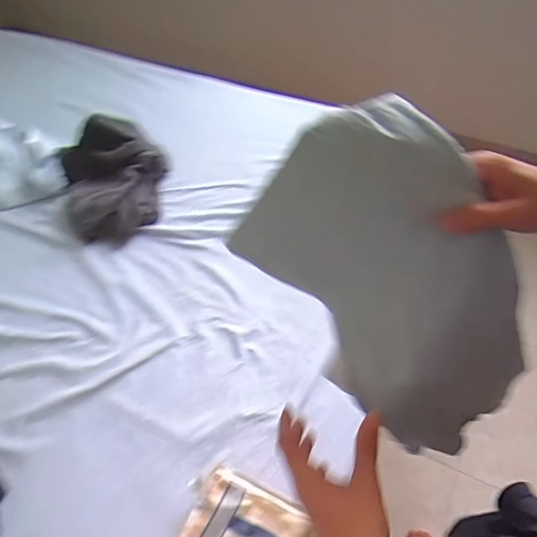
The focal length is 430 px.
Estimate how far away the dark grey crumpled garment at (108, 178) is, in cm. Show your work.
Endpoints: (114, 117), (114, 243)
Physical span ~ 31.0 cm
Span in the image = 243 - 117 = 126 px
Depth = focal length * physical span / span in the image = 430 * 31.0 / 126 = 105.8 cm
